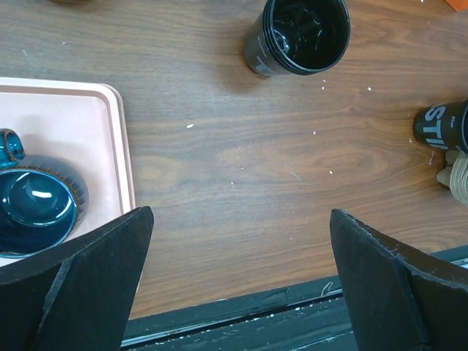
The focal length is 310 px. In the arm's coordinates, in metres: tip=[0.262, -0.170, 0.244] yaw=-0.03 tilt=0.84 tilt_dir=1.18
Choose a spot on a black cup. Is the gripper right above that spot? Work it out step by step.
Black cup: pixel (300, 35)
Spot straight below the gripper: (174, 171)
Offset right in the picture: about 0.141 m
Offset up in the picture: about 0.162 m
Picture right, in the arm's axes = (cos(yaw), sin(yaw)) = (cos(-0.03), sin(-0.03)) = (1.000, -0.030)
Picture up, in the arm's axes = (-sin(yaw), cos(yaw)) = (0.030, 1.000)
Move = offset right * picture right + offset up * picture up = 0.141 * (1.000, -0.030) + 0.162 * (0.030, 1.000) = (0.146, 0.158) m
New position = tip + move = (0.262, -0.170) + (0.146, 0.158) = (0.408, -0.012) m
Length of the move = sqrt(0.146^2 + 0.158^2) = 0.215 m
Lined up (within 0.02 m)? 0.215 >= 0.02, so no
